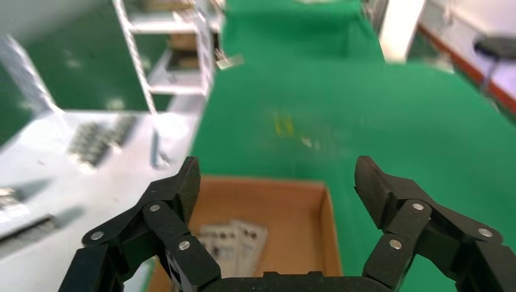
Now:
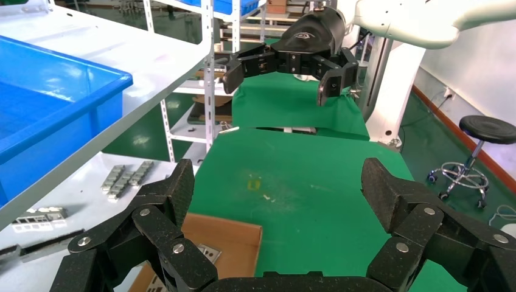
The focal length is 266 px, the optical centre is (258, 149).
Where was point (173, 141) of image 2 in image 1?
[152, 95]
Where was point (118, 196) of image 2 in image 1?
[94, 164]
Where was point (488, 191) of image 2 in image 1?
hidden
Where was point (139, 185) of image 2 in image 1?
[120, 147]
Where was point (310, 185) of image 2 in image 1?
[359, 121]
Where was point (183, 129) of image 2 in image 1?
[162, 80]
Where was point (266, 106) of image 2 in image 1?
[263, 37]
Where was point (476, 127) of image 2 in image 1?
[494, 47]
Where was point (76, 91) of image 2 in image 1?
out of view
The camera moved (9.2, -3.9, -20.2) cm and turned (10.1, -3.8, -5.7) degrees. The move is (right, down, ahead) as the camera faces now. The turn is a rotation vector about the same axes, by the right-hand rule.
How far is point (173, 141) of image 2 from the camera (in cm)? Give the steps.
Match in image 1: (152, 95)
Lens distortion: small
With the camera's turn undone = (152, 95) rotated by (-10.1, 3.8, 5.7) degrees = (177, 134)
Shift in y = 134 - 141 = -7 px, too small to triangulate
Depth ≈ 224.5 cm
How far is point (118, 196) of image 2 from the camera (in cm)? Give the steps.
Match in image 1: (94, 164)
Lens distortion: small
With the camera's turn undone = (94, 164) rotated by (-10.1, 3.8, 5.7) degrees = (112, 195)
Shift in x = 112 - 118 = -6 px, too small to triangulate
Depth ≈ 78.0 cm
